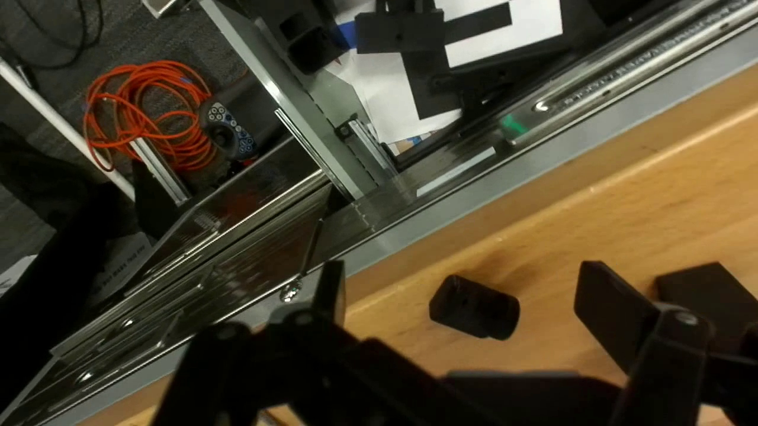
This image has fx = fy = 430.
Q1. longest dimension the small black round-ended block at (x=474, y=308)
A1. 4.7 cm

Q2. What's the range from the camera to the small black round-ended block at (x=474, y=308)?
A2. 23.3 cm

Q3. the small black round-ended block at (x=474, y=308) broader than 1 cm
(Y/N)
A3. Y

